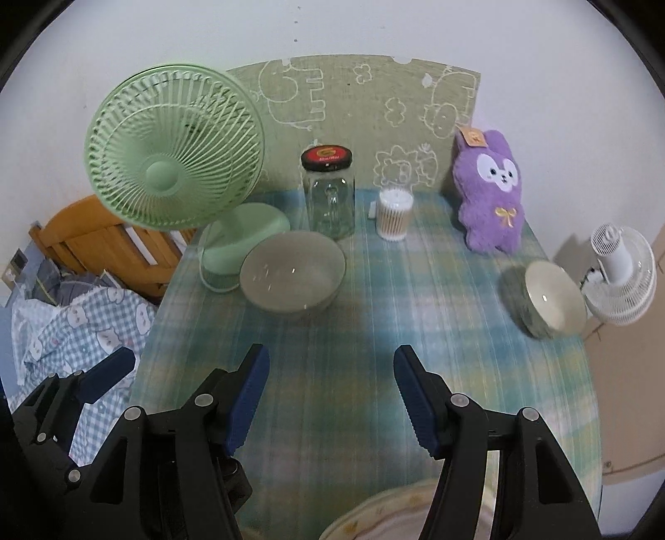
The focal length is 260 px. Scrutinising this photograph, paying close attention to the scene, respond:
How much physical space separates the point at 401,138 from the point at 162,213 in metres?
0.391

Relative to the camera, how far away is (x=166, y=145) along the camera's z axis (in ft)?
0.582

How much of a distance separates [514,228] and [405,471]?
393 mm

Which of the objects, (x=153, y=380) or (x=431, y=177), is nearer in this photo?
(x=153, y=380)

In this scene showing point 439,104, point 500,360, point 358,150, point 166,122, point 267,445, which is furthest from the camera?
point 358,150

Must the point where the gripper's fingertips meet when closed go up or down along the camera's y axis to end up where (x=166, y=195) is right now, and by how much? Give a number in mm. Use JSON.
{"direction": "up", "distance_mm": 128}

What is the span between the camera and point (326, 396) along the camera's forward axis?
0.267 meters

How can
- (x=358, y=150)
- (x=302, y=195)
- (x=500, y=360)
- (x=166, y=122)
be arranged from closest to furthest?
(x=166, y=122), (x=500, y=360), (x=358, y=150), (x=302, y=195)

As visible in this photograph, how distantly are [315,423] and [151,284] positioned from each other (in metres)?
0.782

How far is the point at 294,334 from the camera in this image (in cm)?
31.8

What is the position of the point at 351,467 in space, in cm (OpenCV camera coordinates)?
(2.2, 19.0, 21.6)

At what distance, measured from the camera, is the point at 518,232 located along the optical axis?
13.74 inches

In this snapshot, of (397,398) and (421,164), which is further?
(421,164)

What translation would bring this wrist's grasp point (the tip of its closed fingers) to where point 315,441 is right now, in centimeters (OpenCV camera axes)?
(-1.7, 13.1, 10.7)

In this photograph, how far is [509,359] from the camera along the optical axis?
269 millimetres

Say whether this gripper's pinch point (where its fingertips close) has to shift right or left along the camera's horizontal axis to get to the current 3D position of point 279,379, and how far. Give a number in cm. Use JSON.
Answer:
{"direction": "left", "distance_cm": 6.1}

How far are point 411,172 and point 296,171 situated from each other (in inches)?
8.73

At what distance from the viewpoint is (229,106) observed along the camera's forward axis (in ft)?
0.591

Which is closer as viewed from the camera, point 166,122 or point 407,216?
point 166,122

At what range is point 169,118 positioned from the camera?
162 mm

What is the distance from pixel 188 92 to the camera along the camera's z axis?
6.00 inches

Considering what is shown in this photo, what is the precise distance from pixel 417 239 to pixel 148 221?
395mm

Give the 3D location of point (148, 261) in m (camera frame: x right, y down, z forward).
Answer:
(-0.572, -0.073, 0.657)

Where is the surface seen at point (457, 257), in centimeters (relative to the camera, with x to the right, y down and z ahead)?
(20.5, -4.3, 37.8)

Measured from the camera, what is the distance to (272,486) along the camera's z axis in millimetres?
204

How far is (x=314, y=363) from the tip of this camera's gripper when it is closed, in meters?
0.174

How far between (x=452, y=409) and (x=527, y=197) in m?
0.605
